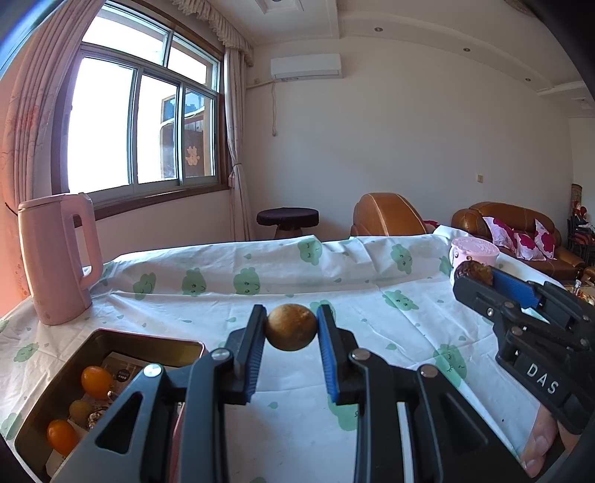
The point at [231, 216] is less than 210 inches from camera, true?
yes
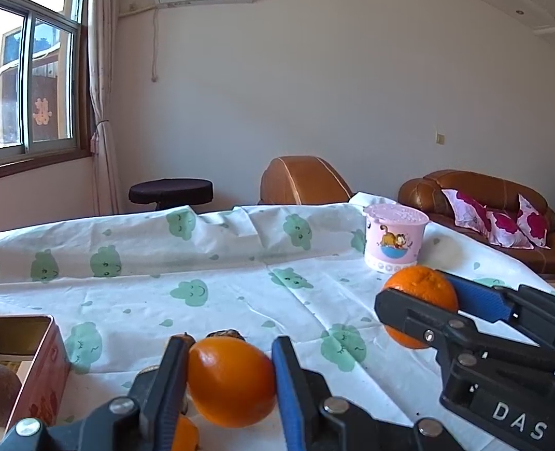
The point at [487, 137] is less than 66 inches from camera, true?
no
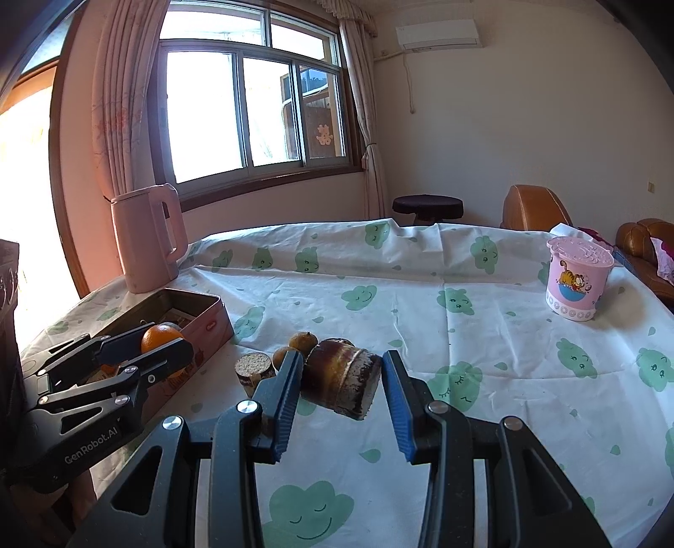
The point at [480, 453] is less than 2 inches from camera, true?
no
